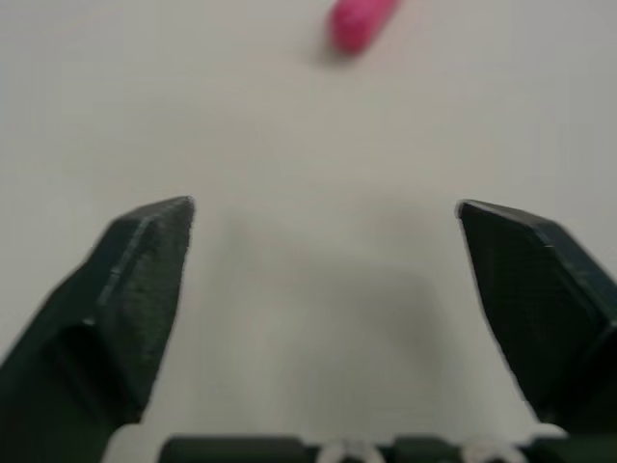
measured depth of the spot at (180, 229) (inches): 3.4
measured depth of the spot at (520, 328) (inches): 2.8
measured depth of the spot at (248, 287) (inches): 4.2
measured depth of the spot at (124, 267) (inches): 2.4
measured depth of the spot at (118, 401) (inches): 2.5
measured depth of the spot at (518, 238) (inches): 2.8
